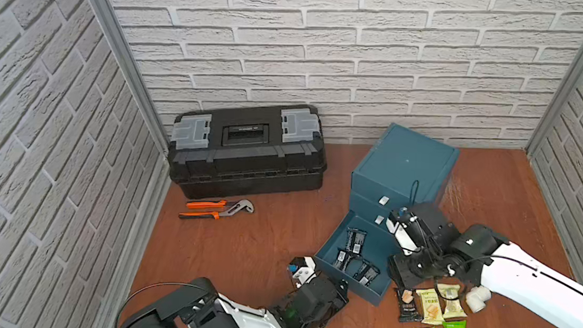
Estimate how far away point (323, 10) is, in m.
0.929
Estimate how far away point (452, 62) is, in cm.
104.3
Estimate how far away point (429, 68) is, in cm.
105.0
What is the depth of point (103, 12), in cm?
90.2
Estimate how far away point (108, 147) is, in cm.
96.0
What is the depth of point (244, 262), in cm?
98.4
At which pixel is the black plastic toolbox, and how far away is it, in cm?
(238, 151), 98.7 cm
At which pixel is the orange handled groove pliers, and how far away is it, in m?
(222, 207), 1.075 m
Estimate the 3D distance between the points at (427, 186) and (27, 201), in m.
0.781
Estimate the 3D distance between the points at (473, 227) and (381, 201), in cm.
29.5
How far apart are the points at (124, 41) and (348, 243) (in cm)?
76.9
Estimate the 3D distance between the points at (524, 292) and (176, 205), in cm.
90.2
